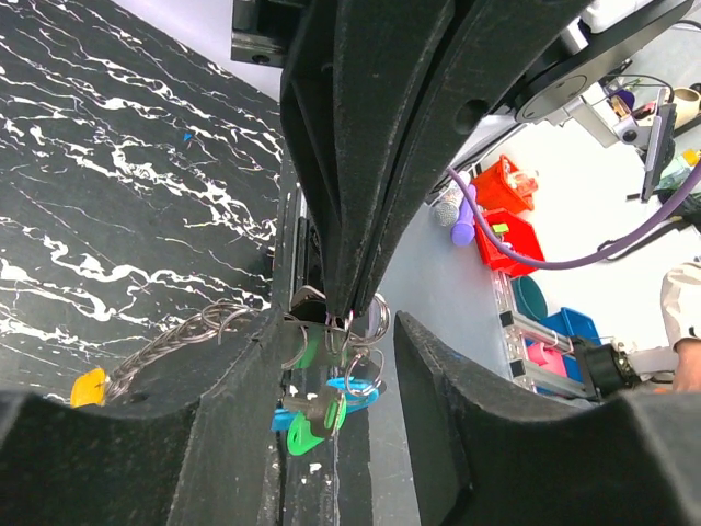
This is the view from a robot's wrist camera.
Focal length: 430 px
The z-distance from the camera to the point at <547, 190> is 295.0 centimeters.
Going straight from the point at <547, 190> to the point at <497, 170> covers 54.6 centimeters.
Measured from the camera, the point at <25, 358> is 34.7 centimeters away.
